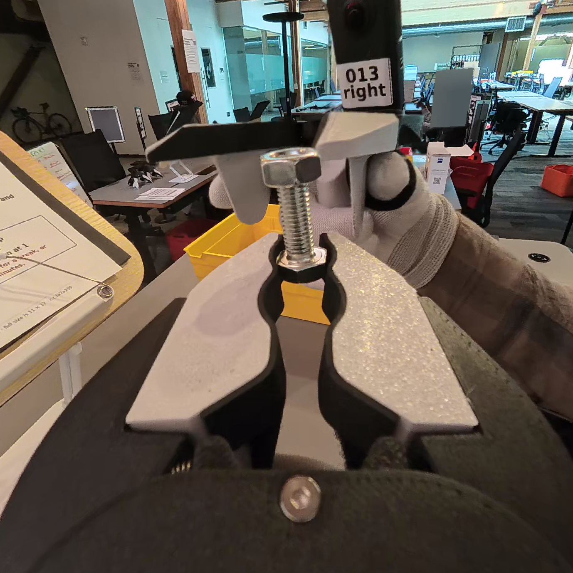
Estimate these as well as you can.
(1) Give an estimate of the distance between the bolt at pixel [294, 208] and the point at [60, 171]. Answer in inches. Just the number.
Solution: 70.1
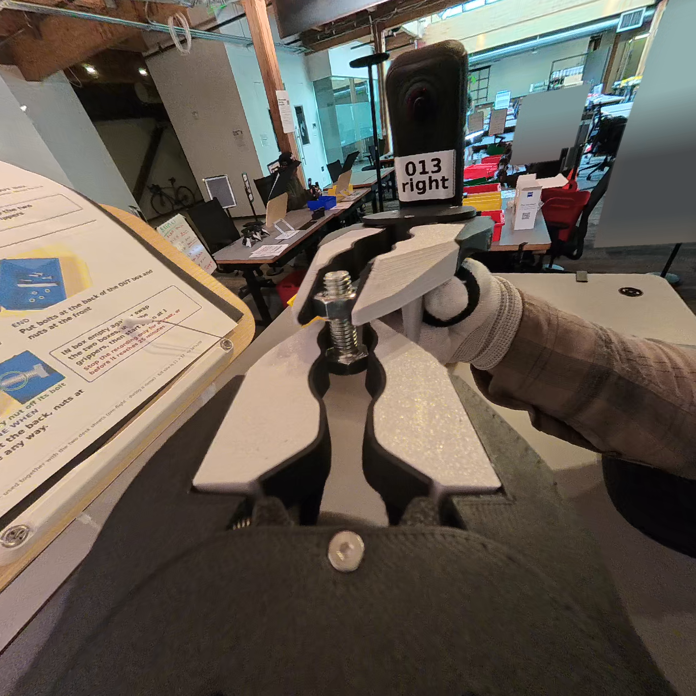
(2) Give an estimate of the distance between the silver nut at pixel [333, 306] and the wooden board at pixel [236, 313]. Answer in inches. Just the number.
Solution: 11.3
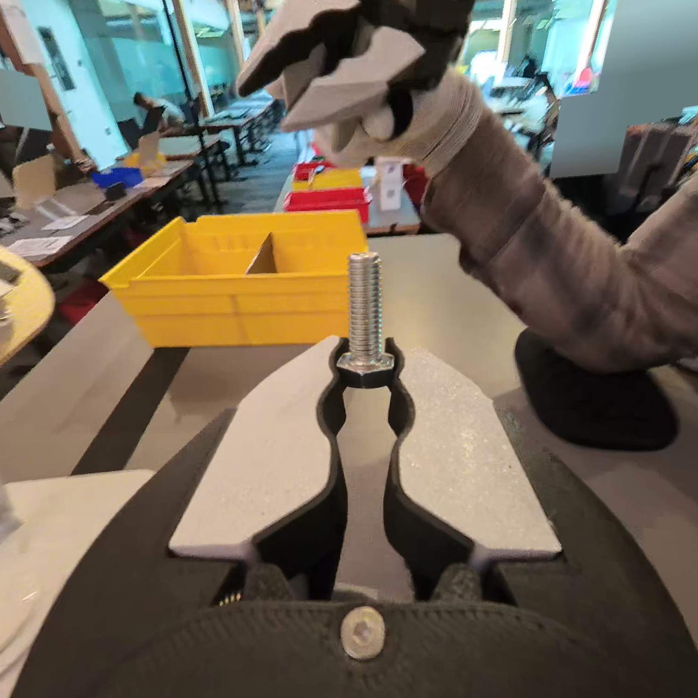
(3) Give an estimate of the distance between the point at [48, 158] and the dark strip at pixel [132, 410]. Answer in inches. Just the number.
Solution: 103.4
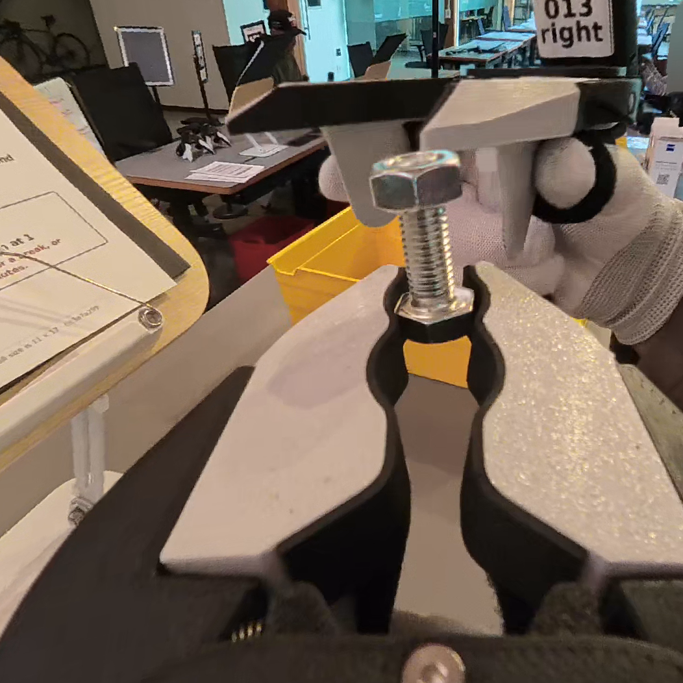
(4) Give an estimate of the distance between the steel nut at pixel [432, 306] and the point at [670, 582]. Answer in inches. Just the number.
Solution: 2.6
